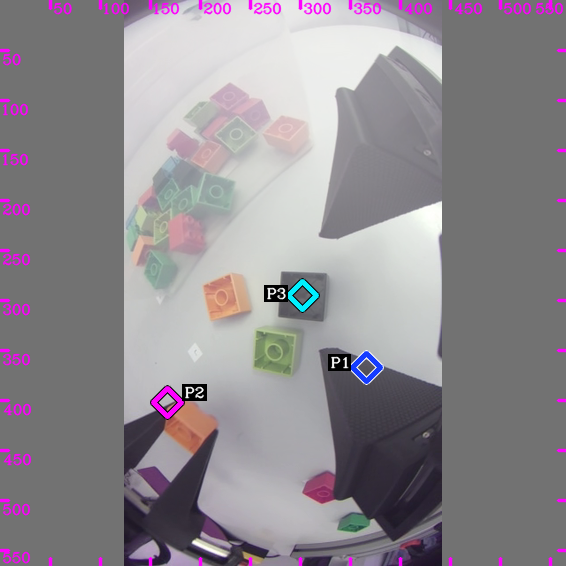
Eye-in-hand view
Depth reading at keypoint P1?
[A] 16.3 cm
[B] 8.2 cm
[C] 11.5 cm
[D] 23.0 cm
[B]
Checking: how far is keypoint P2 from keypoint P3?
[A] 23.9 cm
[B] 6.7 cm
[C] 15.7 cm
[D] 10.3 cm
[A]
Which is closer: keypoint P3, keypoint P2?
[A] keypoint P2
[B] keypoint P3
[B]
